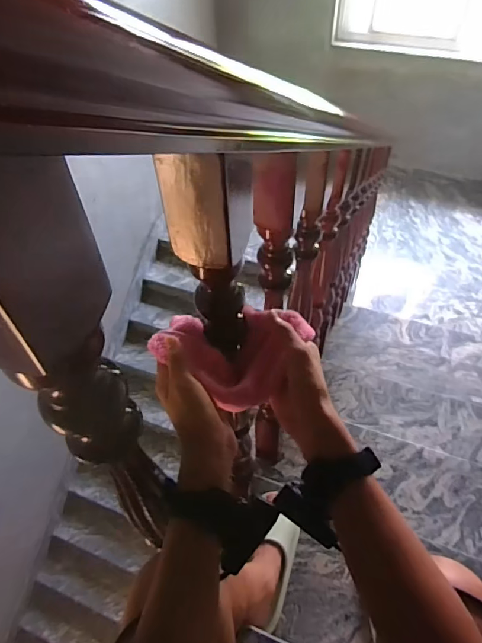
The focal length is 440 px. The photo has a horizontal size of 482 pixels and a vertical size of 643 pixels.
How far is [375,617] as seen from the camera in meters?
0.339

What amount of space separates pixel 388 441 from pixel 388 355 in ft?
1.680

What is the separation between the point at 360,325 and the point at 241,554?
153.0 cm

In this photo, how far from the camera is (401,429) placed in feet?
4.091

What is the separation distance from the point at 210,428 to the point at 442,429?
1062 mm

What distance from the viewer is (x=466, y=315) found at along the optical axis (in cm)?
199.2

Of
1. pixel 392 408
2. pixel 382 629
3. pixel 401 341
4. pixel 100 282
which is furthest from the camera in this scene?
pixel 401 341

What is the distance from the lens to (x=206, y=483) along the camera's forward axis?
37.5cm

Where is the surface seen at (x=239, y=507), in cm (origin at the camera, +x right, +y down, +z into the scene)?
(-0.1, 17.0, 39.3)

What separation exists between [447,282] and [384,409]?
129.5cm

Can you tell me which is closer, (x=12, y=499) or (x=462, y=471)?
(x=462, y=471)

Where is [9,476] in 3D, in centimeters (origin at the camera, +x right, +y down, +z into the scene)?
(-115.1, 76.9, 212.7)

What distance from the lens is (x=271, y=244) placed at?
60.3 centimetres

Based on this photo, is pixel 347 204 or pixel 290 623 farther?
pixel 347 204

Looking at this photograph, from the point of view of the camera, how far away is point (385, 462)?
107.8cm

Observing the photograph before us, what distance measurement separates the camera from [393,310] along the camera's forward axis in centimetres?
201.0

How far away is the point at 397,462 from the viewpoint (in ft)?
3.506

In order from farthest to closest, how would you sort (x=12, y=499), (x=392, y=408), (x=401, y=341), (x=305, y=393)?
(x=12, y=499) > (x=401, y=341) > (x=392, y=408) > (x=305, y=393)

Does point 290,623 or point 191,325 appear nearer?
point 191,325

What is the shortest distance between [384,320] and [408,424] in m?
0.645

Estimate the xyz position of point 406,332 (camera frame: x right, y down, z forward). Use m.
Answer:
(0.666, 0.044, 1.783)

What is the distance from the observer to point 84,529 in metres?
2.419

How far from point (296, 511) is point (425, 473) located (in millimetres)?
750
